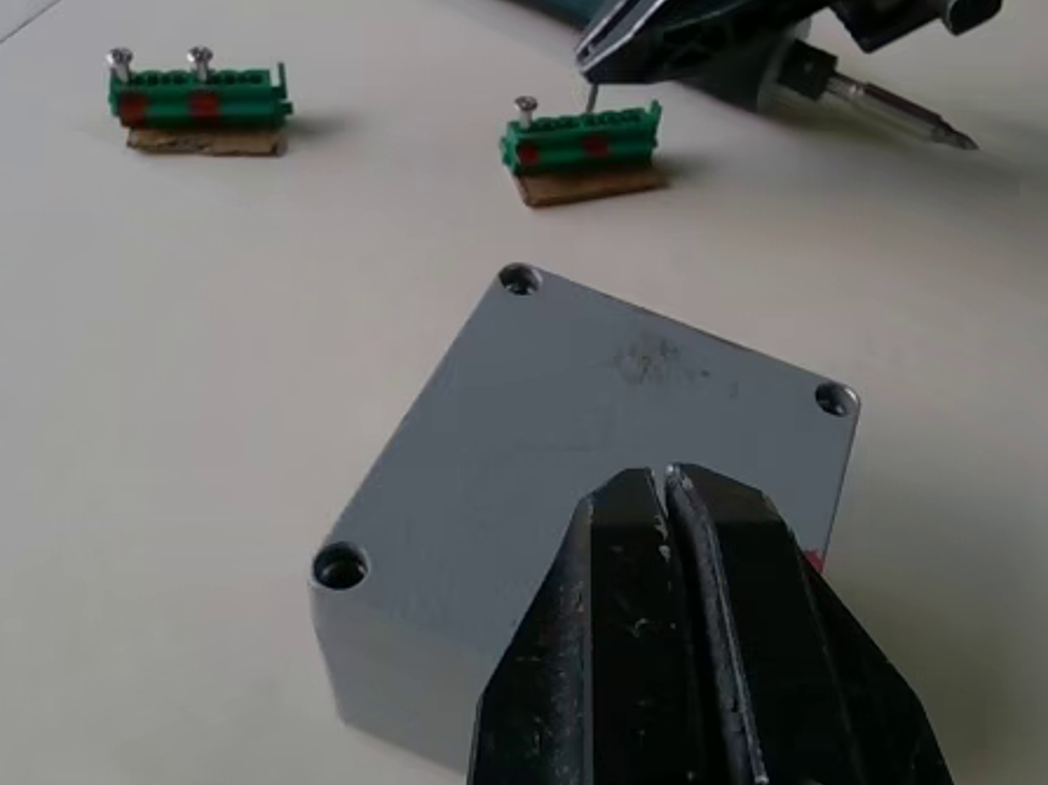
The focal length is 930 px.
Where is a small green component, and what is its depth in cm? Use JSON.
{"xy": [603, 139], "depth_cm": 26.7}
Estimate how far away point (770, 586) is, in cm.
7.0
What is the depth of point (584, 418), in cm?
15.8
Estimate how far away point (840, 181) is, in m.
0.29
